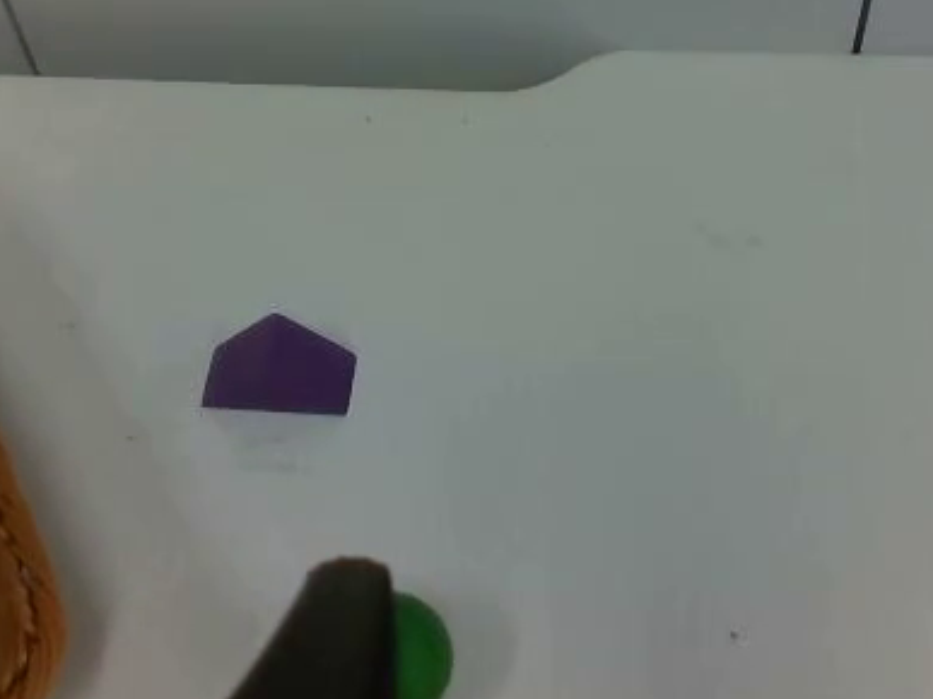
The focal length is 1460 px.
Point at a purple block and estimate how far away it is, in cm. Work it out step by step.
Location: (276, 367)
Endpoints: (213, 359), (352, 367)
Size in pixels = sqrt((352 - 213)^2 + (367 - 359)^2) = 139 px
True size ≈ 5.8 cm
Depth = focal length * true size / size in pixels = 1460 * 5.8 / 139 = 60.9 cm
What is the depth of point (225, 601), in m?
0.535
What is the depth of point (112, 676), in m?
0.520
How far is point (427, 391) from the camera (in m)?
0.588
